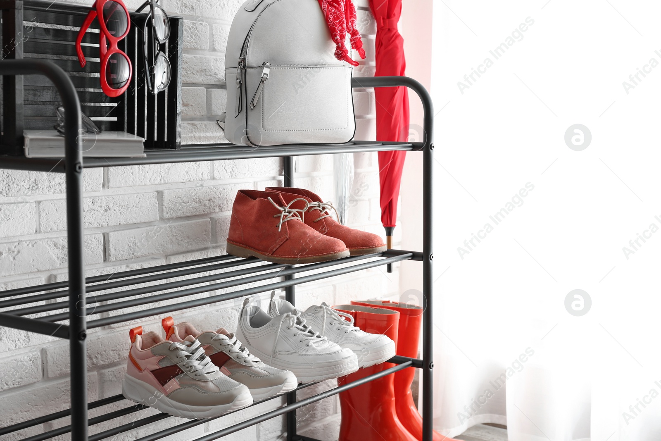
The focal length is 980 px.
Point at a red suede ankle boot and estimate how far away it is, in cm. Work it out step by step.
Pixel: (276, 232)
Edge pixels: (233, 215), (346, 256)
Apparent size = sqrt((346 - 233)^2 + (256 - 215)^2) = 120 px
Real size: about 23.6 cm
Depth = focal length * real size / apparent size = 980 * 23.6 / 120 = 192.7 cm
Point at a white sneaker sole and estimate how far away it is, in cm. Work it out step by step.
Pixel: (174, 406)
Edge pixels: (122, 392), (248, 405)
Apparent size = sqrt((248 - 122)^2 + (405 - 392)^2) = 127 px
Real size: about 22.2 cm
Depth = focal length * real size / apparent size = 980 * 22.2 / 127 = 171.3 cm
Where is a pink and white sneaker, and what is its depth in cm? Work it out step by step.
Pixel: (235, 360)
Edge pixels: (162, 319), (289, 391)
Apparent size = sqrt((289 - 162)^2 + (391 - 319)^2) = 146 px
Real size: about 26.6 cm
Depth = focal length * real size / apparent size = 980 * 26.6 / 146 = 178.5 cm
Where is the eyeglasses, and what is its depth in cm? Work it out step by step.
Pixel: (83, 119)
Edge pixels: (58, 119), (101, 129)
Apparent size = sqrt((101 - 58)^2 + (129 - 119)^2) = 44 px
Real size: about 7.3 cm
Depth = focal length * real size / apparent size = 980 * 7.3 / 44 = 162.6 cm
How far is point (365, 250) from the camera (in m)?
1.977
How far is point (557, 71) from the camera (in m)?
2.369
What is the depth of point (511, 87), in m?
2.462
